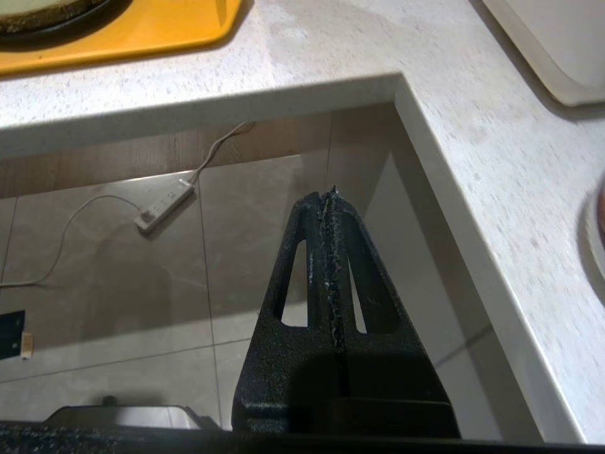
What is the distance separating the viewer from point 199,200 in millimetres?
1278

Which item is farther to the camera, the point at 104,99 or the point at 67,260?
the point at 67,260

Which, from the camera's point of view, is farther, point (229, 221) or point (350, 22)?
point (229, 221)

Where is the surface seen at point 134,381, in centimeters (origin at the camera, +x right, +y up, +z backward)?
(-42.6, -38.8, -100.8)

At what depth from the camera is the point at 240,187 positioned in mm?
1308

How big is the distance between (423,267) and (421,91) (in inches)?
7.58

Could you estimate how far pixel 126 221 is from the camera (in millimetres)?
1232

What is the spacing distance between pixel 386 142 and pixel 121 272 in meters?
0.92

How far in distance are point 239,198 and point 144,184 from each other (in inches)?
12.51

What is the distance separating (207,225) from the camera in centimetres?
123.3

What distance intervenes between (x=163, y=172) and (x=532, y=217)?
1216 millimetres

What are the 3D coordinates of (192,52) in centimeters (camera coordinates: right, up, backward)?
(-10.8, 17.0, -39.2)

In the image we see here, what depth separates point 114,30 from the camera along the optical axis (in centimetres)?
40.4

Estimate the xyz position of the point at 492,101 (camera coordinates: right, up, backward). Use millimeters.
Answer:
(166, 111, -367)

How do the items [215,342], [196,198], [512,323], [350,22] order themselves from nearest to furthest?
[512,323], [350,22], [215,342], [196,198]

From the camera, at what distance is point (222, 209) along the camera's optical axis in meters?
1.26

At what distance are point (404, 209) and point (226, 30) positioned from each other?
27.5cm

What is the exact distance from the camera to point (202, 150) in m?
1.38

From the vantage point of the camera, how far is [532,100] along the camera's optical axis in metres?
0.37

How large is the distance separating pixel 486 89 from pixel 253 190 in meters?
0.98

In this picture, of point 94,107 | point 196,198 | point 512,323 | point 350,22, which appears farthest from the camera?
point 196,198

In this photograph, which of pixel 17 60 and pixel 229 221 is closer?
pixel 17 60

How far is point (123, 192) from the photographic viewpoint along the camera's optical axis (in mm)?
1287
